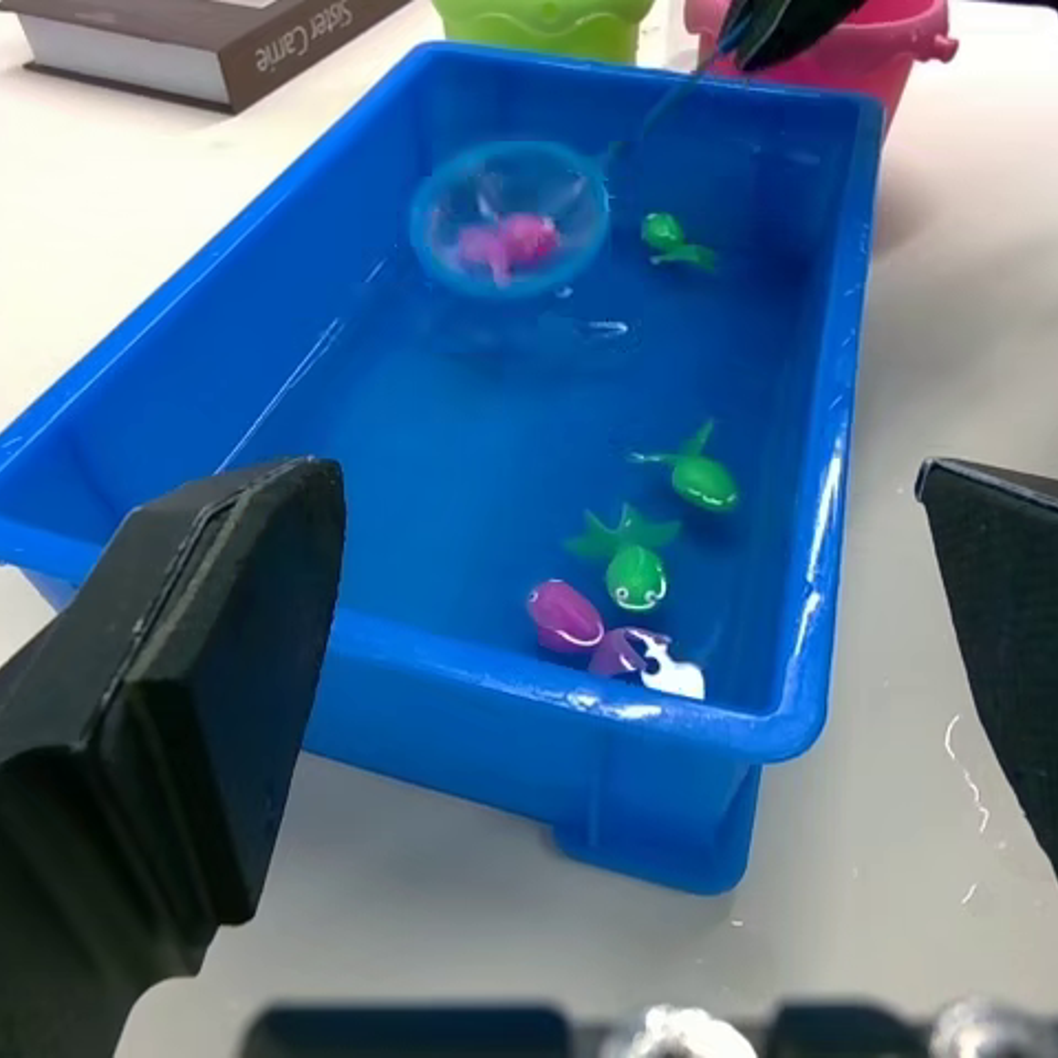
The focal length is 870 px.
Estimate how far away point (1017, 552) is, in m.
0.079
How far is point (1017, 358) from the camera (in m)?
0.342
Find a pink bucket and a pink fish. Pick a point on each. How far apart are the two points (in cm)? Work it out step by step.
Pink bucket: pixel (869, 56), depth ≈ 33.5 cm
Pink fish: pixel (512, 243), depth ≈ 31.2 cm
Offset in the image plane ≈ 16.1 cm
Depth offset = 33.5 - 31.2 = 2.3 cm
Straight-line distance = sqrt(offset in the image plane^2 + depth offset^2) = sqrt(16.1^2 + 2.3^2) = 16.3 cm
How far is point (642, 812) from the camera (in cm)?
18.7
